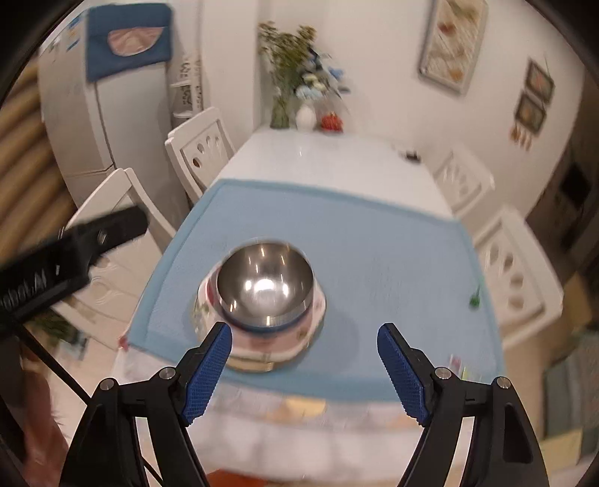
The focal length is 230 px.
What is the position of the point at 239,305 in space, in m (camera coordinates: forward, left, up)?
(0.267, 0.074, -0.048)

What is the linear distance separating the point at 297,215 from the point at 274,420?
1.379 ft

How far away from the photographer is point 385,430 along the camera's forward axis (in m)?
0.268

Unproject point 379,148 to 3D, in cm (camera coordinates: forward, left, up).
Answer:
(90.0, -35.4, 52.7)

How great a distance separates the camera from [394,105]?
0.827m

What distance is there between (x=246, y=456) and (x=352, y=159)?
2.936 ft

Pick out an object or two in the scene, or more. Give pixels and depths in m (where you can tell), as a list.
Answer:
- shiny steel bowl (264, 284): 0.295 m
- white flowered bowl (261, 337)
- blue mat (337, 232): 0.504 m

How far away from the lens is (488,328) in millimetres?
374

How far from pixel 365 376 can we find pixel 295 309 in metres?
0.174

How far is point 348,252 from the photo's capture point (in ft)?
1.548

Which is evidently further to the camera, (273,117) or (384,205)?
(273,117)

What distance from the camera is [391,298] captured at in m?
0.410

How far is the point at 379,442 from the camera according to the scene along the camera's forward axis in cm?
25.7

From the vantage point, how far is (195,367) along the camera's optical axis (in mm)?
77

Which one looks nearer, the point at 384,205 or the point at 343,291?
the point at 343,291

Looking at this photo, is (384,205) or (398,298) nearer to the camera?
(398,298)

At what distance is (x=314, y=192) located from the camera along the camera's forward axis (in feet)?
1.930

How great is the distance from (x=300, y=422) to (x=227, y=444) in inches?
4.47
